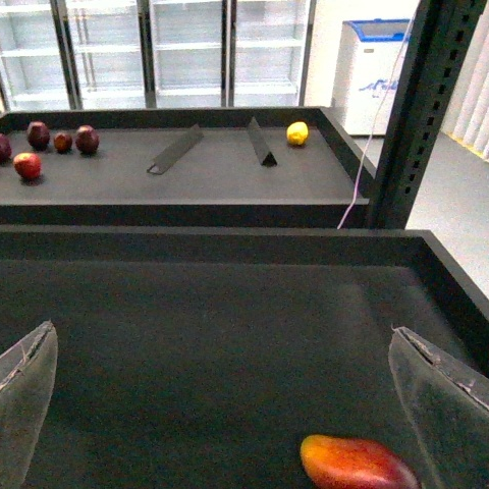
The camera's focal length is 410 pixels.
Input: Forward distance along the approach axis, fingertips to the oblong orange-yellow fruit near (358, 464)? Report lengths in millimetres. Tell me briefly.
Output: 179 mm along the approach axis.
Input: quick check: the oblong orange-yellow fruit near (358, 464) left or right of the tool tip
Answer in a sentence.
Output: For the oblong orange-yellow fruit near (358, 464), it's right.
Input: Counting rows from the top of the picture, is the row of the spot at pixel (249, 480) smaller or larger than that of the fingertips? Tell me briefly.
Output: The row number is larger for the spot at pixel (249, 480).
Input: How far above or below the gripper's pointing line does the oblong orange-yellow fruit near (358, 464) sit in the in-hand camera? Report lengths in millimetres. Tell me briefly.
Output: Estimate: 339 mm down.
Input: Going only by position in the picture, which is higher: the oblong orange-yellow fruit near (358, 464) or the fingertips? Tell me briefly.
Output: The fingertips are higher in the picture.
